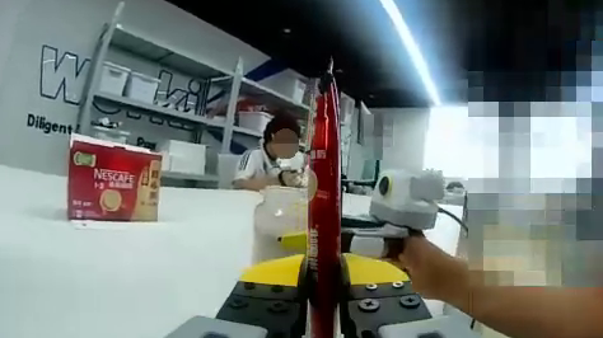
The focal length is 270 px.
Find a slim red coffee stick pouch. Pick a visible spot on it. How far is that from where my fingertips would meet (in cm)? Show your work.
Where the fingertips would meet: pixel (326, 236), depth ≈ 12.4 cm
Slim red coffee stick pouch: pixel (323, 206), depth ≈ 9.6 cm
Forward = object depth - fingertip depth = 9.6 - 12.4 = -2.8 cm
Right of the fingertips ≈ 0.0 cm
Down from the fingertips ≈ -2.3 cm
Total distance = sqrt(forward^2 + right^2 + down^2) = sqrt((-2.8)^2 + 0.0^2 + (-2.3)^2) = 3.6 cm
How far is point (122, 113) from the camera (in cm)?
210.3
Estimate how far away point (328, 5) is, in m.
2.850
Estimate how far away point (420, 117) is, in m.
5.050
